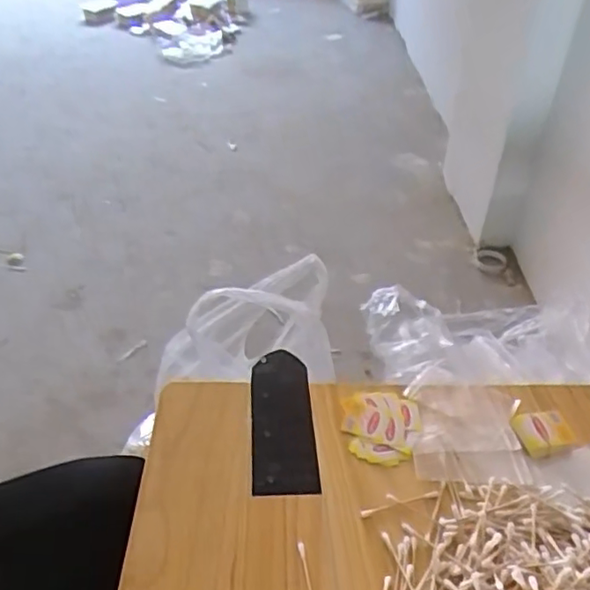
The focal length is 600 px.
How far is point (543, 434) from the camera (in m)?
0.57
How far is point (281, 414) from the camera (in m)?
0.60
